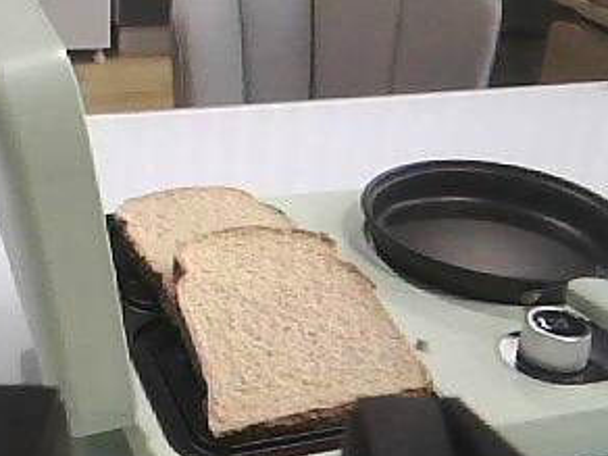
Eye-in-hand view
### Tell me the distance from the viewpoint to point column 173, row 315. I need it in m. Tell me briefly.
Along the camera's viewing axis, point column 173, row 315 is 0.535 metres out.

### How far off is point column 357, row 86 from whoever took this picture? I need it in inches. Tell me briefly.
Along the camera's viewing axis, point column 357, row 86 is 60.7 inches out.

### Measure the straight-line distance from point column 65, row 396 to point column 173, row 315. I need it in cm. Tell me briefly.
The real-world distance between point column 65, row 396 and point column 173, row 315 is approximately 14.4 centimetres.

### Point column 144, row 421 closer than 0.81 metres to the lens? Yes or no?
Yes.

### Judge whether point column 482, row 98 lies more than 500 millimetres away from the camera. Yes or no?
Yes.

